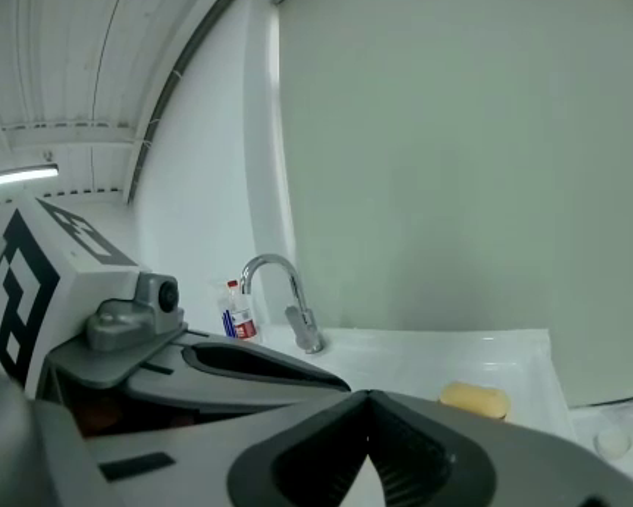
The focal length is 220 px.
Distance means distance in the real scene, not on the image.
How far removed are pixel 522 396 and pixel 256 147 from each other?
1031 mm

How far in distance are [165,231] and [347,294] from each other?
4.879ft

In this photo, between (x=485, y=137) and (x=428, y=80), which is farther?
(x=428, y=80)

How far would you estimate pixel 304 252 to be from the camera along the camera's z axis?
0.86 metres

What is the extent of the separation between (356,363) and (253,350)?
35.4cm

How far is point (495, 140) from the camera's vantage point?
42.3 cm

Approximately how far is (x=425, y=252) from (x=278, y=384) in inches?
22.70

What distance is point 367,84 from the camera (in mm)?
645

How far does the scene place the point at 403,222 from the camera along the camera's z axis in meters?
0.60

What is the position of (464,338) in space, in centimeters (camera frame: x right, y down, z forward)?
(28.0, 16.1, 34.1)

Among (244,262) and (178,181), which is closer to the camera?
(244,262)

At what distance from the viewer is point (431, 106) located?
0.52m

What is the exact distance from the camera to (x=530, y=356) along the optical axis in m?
0.23

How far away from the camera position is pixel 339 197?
742 millimetres

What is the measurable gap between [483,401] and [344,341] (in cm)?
35.4

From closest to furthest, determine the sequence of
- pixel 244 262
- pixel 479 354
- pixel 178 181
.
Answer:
pixel 479 354 < pixel 244 262 < pixel 178 181

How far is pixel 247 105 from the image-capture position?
0.83 m

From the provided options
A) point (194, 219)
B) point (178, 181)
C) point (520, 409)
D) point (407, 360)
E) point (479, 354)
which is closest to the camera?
point (520, 409)

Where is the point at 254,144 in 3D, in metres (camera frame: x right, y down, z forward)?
(-0.246, -0.417, 0.839)

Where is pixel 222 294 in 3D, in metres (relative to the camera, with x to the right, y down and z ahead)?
(-0.335, 0.138, 0.772)

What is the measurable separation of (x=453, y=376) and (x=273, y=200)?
2.659 feet

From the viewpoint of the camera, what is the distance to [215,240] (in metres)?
0.98

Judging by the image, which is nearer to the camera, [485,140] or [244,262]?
[485,140]
